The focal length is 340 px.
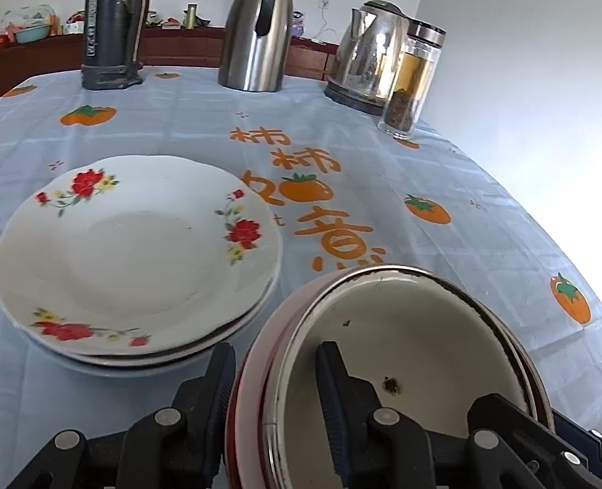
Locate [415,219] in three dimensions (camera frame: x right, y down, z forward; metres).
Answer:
(0.125, -0.028, 0.353)

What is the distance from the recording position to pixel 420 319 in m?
0.124

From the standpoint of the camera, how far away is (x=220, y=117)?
45.5 cm

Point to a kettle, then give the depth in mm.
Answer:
(371, 50), 603 mm

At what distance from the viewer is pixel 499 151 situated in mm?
1690

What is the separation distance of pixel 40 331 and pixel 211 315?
8.4 cm

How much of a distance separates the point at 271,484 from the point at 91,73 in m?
0.675

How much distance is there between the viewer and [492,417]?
97mm

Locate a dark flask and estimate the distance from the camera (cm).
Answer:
(115,12), 42.3 cm

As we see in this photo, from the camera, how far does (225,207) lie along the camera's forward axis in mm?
233

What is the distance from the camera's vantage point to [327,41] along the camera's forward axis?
2.357 metres

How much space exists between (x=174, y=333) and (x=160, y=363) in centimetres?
1.5

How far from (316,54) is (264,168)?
6.965 feet

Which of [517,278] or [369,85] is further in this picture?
[369,85]

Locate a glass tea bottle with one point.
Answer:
(413, 78)

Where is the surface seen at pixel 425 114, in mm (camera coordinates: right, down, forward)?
(976, -1009, 2368)

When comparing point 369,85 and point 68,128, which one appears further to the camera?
point 369,85

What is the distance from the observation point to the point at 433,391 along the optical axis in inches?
5.03

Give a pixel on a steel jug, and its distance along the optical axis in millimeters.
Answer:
[258, 34], 505 millimeters

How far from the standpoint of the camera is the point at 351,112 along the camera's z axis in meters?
0.623

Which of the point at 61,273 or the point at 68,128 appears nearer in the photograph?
the point at 61,273
